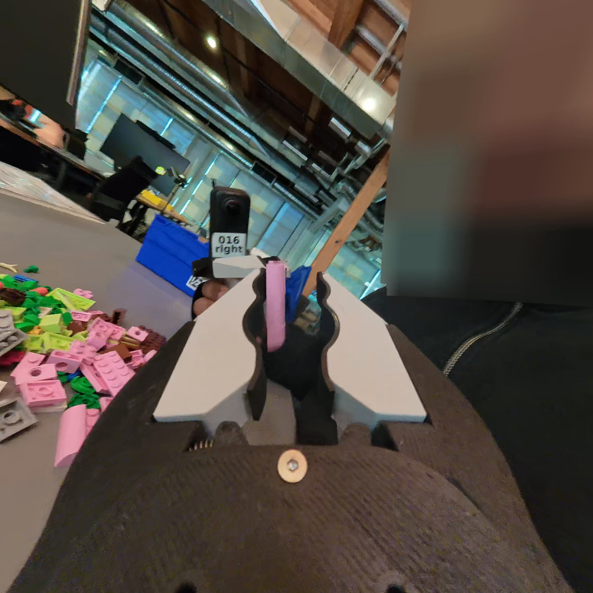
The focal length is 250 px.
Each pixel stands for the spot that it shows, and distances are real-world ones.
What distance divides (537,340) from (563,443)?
6.9cm

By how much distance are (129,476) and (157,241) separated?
518 millimetres

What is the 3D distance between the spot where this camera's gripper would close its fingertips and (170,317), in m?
0.272

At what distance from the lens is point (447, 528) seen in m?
0.043

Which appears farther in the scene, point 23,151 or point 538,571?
point 23,151

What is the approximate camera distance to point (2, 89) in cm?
29.4

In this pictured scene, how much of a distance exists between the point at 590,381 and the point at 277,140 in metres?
5.098

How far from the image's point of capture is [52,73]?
1.103ft

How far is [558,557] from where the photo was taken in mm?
120

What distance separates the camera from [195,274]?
0.747ft

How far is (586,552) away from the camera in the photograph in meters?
0.116

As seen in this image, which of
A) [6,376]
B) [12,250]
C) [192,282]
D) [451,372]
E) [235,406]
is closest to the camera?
[235,406]

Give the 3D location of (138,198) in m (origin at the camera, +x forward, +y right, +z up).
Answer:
(3.119, -1.981, 1.230)

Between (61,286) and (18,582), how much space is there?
0.998ft

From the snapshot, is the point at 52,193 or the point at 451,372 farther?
the point at 52,193

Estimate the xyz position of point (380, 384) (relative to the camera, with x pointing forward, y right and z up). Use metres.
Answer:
(0.071, 0.024, -0.025)

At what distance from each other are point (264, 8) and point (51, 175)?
228.5 centimetres

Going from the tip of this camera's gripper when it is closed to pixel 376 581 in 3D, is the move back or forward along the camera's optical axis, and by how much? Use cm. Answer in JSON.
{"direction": "back", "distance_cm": 11.5}

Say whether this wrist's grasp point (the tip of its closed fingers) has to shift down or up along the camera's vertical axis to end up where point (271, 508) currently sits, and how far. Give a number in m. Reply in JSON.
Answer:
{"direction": "down", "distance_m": 0.052}

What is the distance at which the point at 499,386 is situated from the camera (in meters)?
0.175

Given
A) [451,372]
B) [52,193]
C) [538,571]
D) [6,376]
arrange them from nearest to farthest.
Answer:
[538,571], [6,376], [451,372], [52,193]

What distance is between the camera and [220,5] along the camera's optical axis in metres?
2.275

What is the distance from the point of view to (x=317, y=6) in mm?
2518

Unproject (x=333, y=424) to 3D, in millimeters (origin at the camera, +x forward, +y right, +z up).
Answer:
(266, 39, -136)

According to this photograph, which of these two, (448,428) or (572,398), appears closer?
(448,428)

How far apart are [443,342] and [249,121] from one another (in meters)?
5.206

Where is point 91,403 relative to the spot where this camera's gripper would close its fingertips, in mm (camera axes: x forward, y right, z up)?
(2, -128, -81)
